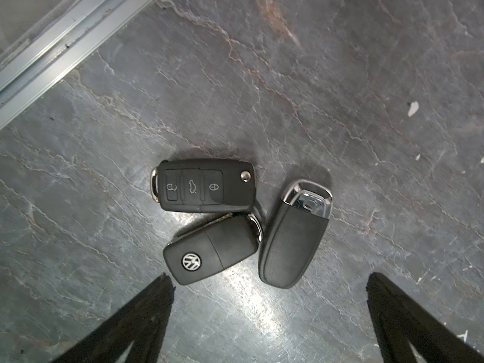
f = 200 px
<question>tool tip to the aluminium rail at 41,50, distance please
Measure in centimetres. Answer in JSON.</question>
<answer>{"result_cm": 19.1}</answer>
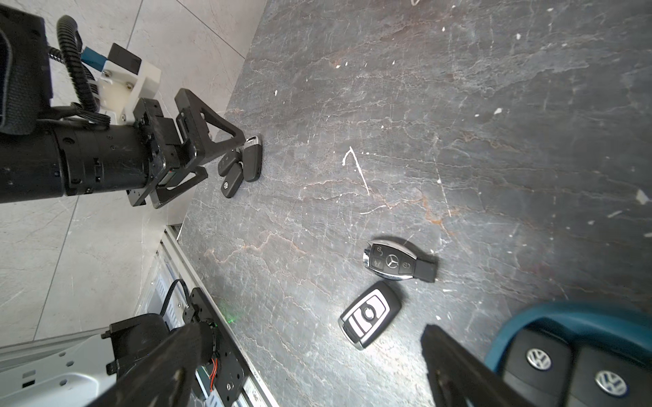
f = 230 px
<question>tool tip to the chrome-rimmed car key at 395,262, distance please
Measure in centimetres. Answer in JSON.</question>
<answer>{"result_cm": 16.4}</answer>
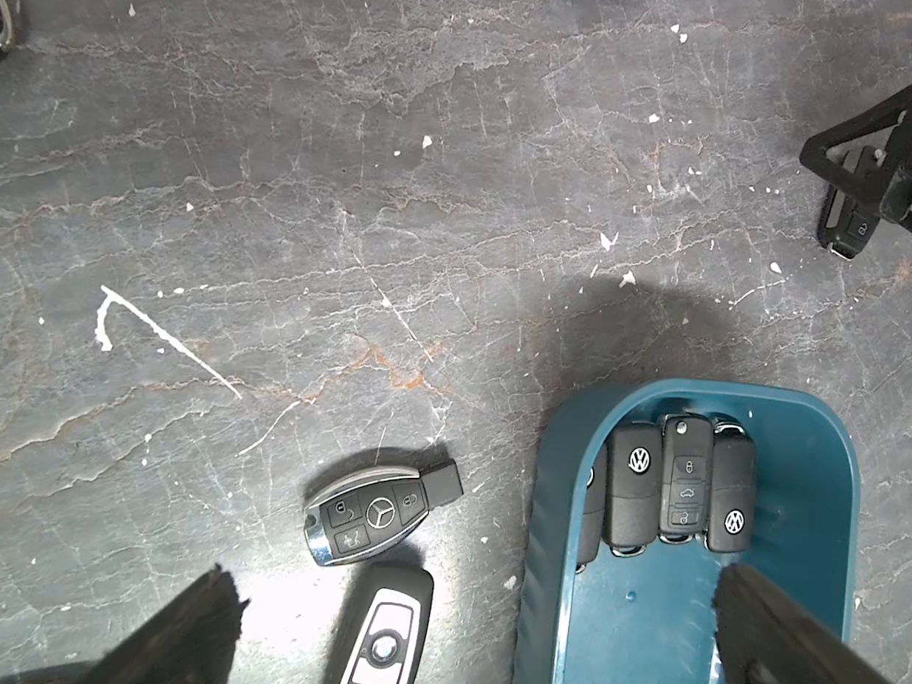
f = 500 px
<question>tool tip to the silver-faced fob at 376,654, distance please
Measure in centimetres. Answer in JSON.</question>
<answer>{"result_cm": 16.5}</answer>
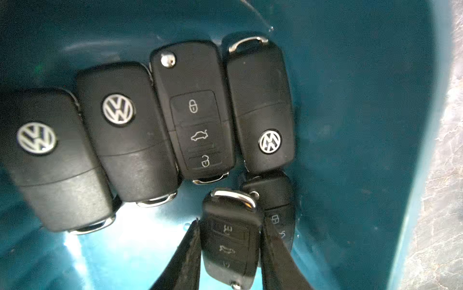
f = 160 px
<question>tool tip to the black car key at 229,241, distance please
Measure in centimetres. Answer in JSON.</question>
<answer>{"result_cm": 1.5}</answer>
